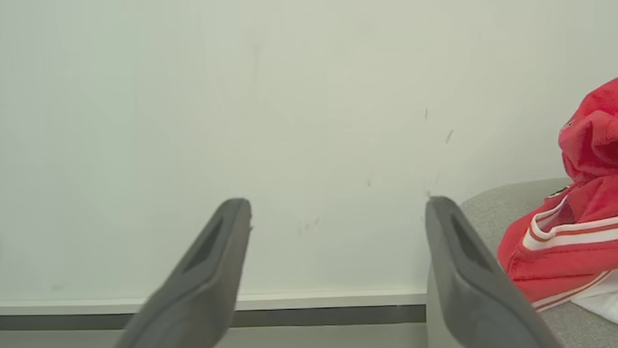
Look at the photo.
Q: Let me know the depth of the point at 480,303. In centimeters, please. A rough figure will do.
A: 7 centimeters
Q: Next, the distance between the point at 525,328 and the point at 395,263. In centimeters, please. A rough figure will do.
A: 66 centimeters
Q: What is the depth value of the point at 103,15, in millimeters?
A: 626 millimeters
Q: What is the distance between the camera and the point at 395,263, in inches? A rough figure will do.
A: 28 inches
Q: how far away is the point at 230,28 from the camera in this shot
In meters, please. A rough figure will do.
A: 0.61 meters
